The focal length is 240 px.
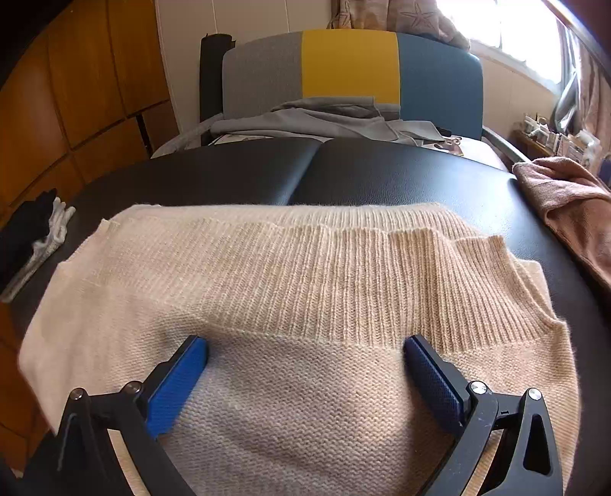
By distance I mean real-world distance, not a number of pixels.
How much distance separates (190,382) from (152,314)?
0.051 m

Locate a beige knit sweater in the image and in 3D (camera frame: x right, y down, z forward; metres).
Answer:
[306, 275], at (0.001, 0.004, 0.127)

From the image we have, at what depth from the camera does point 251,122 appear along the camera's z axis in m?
0.718

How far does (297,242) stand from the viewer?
0.475ft

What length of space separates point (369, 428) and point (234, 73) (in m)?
1.175

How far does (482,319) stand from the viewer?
0.099m

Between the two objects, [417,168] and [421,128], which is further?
[421,128]

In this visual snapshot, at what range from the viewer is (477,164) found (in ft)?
1.057

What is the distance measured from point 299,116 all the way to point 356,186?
57.0 cm

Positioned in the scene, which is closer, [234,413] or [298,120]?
[234,413]

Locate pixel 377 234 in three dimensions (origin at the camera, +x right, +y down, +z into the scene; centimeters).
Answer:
(4.7, -2.1, 14.6)

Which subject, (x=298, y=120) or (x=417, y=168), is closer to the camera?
(x=417, y=168)

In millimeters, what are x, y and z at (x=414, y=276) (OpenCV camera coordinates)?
(63, 5, 125)

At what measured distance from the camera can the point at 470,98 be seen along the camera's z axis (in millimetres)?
564

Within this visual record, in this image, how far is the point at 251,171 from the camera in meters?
0.325

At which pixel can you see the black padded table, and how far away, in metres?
(382, 176), 0.286 metres

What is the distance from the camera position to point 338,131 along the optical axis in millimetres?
615

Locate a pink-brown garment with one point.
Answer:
[565,198]

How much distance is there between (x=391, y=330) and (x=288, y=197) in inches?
7.93

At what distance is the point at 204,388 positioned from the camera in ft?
0.288
